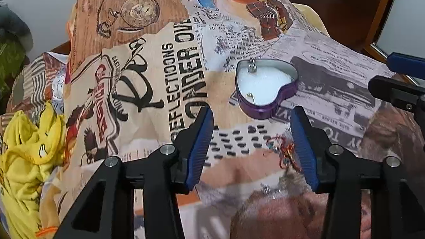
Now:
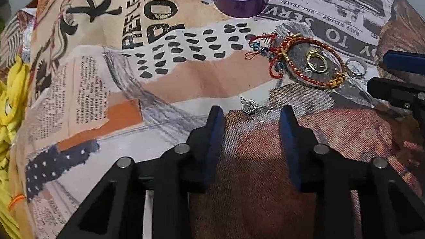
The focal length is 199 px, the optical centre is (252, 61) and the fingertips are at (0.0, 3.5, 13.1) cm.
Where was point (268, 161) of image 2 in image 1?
[277, 221]
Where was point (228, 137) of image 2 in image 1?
[252, 207]
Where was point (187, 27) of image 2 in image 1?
[220, 128]
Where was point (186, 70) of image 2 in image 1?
[223, 164]
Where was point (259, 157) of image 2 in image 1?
[271, 220]
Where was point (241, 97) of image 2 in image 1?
[260, 183]
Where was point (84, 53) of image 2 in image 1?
[143, 146]
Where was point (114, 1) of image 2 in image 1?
[155, 93]
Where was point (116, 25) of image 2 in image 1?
[162, 120]
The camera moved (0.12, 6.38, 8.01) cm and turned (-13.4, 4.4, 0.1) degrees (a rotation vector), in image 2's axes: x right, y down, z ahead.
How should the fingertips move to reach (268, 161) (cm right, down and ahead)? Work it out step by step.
Same point in image 1: (277, 221)
Lens distortion: too large to triangulate
Estimated depth ≈ 11.4 cm
Right of the camera ≈ 1.0 cm
Down from the camera ≈ 6.3 cm
Offset = (right, down, depth) − fingertips = (1.0, 6.3, 11.4) − (0.0, 3.5, 13.1) = (1.0, 2.8, -1.7) cm
Is that point where the fingertips would close? no
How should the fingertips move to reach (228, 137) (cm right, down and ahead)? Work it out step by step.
Same point in image 1: (252, 207)
Lens distortion: too large to triangulate
Estimated depth ≈ 12.0 cm
Right of the camera ≈ -1.6 cm
Down from the camera ≈ 4.8 cm
Offset = (right, down, depth) − fingertips = (-1.6, 4.8, 12.0) − (0.0, 3.5, 13.1) = (-1.6, 1.3, -1.1) cm
Is that point where the fingertips would close? maybe
